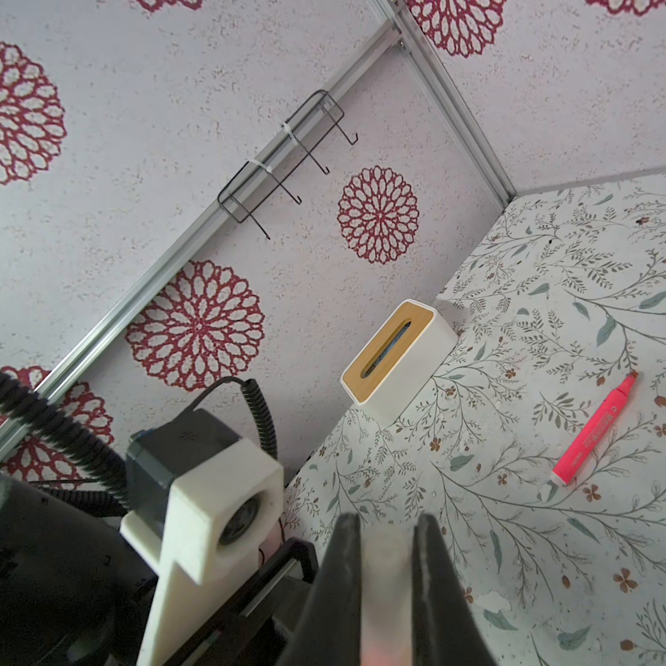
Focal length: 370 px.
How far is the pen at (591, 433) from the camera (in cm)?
33.2
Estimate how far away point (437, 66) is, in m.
0.688
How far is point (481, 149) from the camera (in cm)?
75.9
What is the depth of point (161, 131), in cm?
55.7
